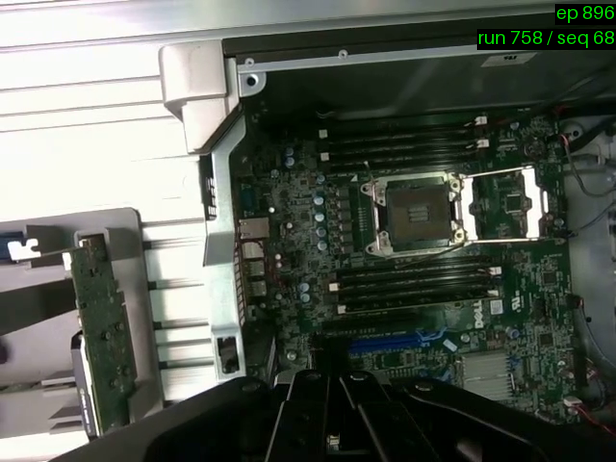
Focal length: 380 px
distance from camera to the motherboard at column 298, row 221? It's roughly 13.7 in from the lens.
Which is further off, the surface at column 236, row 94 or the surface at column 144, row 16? The surface at column 144, row 16.
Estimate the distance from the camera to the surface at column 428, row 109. 13.4 in, roughly.
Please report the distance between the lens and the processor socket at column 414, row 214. The processor socket at column 414, row 214 sits about 13.7 in away.
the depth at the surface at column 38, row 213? Approximately 14.4 in.
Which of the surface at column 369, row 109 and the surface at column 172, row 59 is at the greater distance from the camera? It's the surface at column 369, row 109.
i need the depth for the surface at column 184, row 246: Maybe 14.5 in.
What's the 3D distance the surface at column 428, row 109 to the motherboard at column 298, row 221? I'd say 6.1 in.
